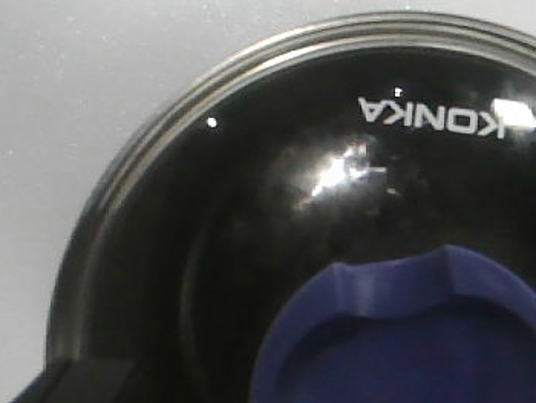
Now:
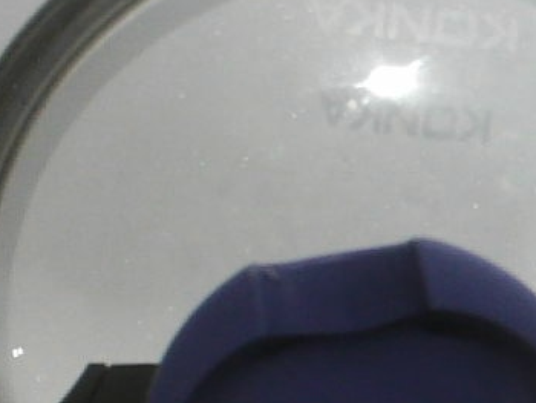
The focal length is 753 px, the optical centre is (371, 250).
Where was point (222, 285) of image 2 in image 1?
moved
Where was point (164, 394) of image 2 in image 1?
on the gripper
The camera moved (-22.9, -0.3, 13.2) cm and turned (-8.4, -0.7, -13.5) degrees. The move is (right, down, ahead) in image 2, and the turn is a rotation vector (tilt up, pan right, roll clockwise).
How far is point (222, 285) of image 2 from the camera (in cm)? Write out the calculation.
Match in image 1: it moved, so can't triangulate
Depth ~ 8.5 cm
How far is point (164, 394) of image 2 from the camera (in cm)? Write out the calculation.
Match in image 1: it moves with the camera, so can't triangulate
Depth ~ 8.4 cm
